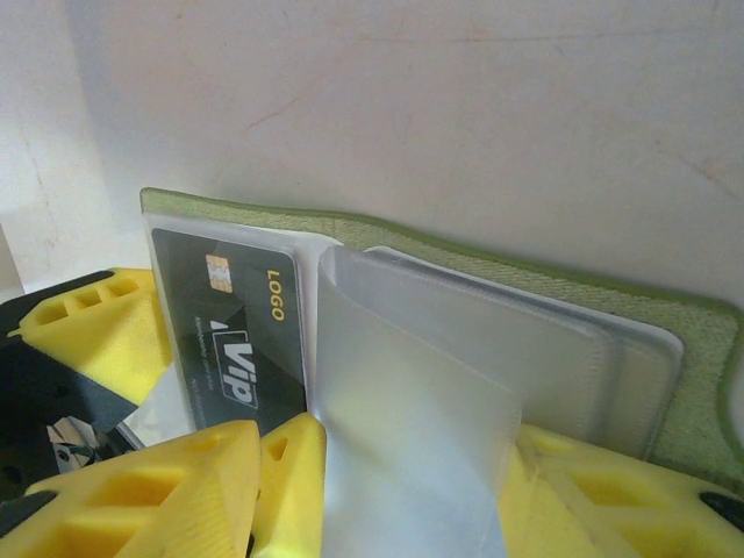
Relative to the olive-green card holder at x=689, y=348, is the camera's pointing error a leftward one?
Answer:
Yes.
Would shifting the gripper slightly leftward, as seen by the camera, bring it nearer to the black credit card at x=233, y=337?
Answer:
Yes.
